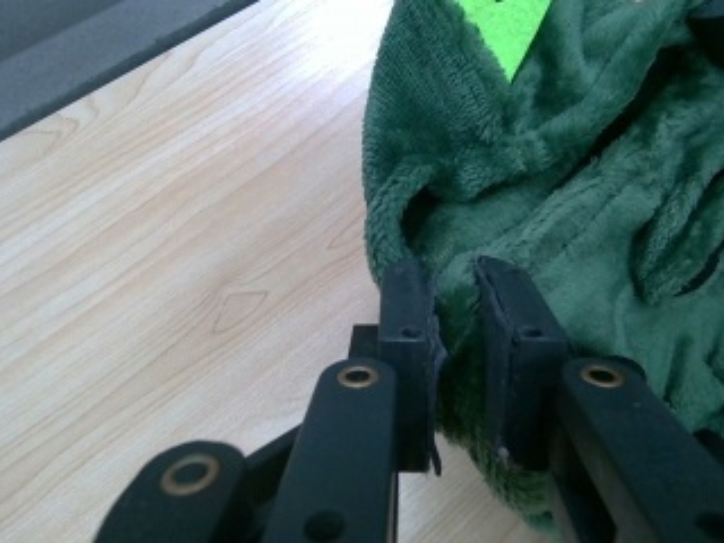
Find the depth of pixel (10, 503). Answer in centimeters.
21.4 centimeters
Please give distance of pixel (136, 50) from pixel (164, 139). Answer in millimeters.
1025 millimeters
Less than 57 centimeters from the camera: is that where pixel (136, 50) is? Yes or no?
No
